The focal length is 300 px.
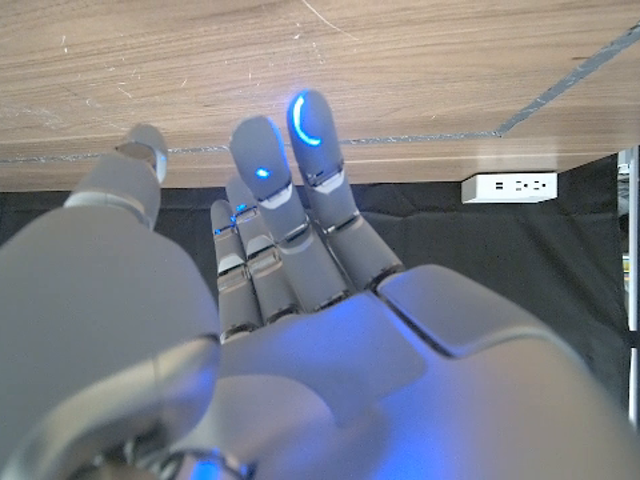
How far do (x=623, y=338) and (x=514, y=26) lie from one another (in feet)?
2.219

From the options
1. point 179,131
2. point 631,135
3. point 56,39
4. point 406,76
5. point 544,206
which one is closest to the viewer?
point 56,39

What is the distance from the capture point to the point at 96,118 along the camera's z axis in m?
0.339

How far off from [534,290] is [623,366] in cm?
18.9

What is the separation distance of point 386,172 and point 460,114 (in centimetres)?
24.5

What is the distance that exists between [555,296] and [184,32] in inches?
30.24

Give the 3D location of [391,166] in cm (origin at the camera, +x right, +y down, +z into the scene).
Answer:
(12.4, -12.3, 57.0)

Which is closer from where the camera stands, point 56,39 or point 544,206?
point 56,39

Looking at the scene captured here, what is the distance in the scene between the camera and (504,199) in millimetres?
654

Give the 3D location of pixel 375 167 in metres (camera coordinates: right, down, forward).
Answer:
(0.097, -0.123, 0.577)

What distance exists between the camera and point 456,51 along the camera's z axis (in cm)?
26.1

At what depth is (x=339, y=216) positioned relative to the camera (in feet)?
0.396

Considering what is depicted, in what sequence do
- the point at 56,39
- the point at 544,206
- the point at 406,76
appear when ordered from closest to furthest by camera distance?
the point at 56,39
the point at 406,76
the point at 544,206

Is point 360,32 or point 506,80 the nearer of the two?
point 360,32

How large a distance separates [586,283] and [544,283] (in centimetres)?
6.5

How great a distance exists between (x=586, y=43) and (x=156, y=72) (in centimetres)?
34.9

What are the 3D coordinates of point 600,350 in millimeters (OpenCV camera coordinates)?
(533, 197, 659)

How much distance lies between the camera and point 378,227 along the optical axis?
696mm

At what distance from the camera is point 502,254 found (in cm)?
68.6

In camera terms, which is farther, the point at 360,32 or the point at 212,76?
the point at 212,76

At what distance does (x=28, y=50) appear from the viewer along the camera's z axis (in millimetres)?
219

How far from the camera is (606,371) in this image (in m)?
0.656

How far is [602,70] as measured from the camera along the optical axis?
0.980 feet
